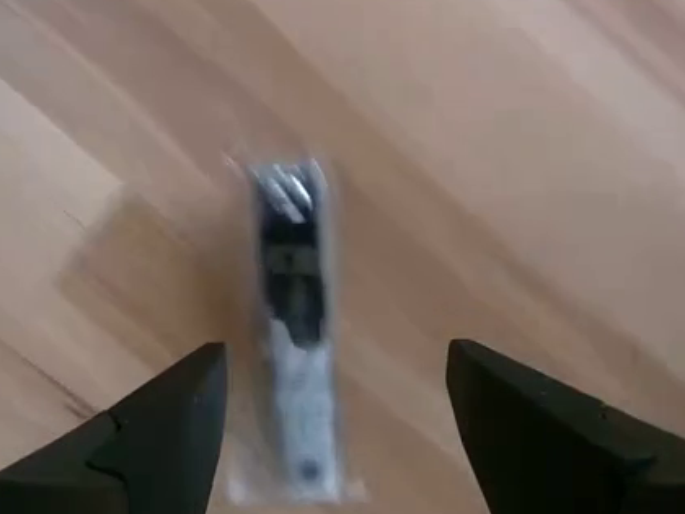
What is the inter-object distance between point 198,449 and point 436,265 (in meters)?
0.078

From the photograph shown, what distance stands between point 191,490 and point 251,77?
0.311ft

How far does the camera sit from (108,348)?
0.133 metres

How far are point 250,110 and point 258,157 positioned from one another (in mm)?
12

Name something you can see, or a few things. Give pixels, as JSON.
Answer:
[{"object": "clear sachet", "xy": [294, 359]}]

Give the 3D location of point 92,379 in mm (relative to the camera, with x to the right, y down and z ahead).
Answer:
(-66, 32, 133)

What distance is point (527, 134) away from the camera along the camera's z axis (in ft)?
0.445

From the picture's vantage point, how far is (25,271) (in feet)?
0.424

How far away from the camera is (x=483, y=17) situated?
0.132 meters

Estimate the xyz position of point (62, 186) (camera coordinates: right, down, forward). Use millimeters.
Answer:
(-71, -18, 128)

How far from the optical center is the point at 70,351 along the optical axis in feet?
0.433

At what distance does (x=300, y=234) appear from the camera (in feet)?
0.416

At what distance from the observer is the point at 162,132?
0.129 meters

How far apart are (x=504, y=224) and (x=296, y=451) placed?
0.259ft

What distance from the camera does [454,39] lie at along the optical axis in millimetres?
132
